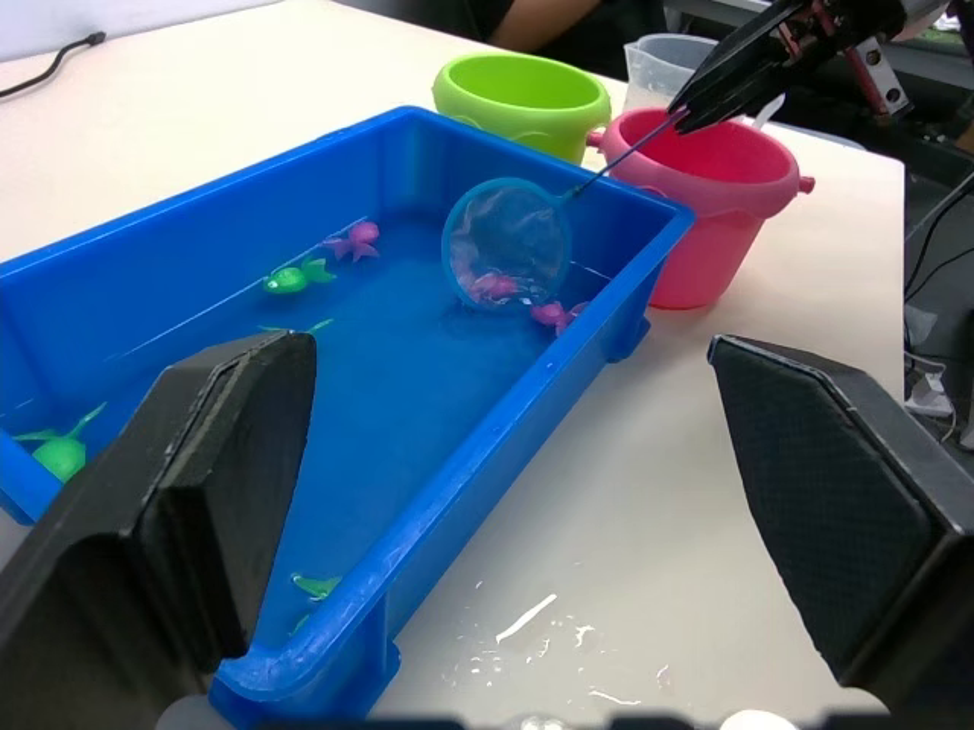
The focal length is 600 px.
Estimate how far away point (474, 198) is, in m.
0.323
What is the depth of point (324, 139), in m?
0.325
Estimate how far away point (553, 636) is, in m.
0.216
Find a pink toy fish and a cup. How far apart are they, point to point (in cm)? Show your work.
Pink toy fish: at (362, 234), depth ≈ 35.9 cm
Cup: at (489, 102), depth ≈ 35.2 cm
Difference in the image plane ≈ 10.8 cm
Depth difference = 35.9 − 35.2 = 0.7 cm
Straight-line distance = √(difference in the image plane² + depth difference²) = √(10.8² + 0.7²) = 10.8 cm
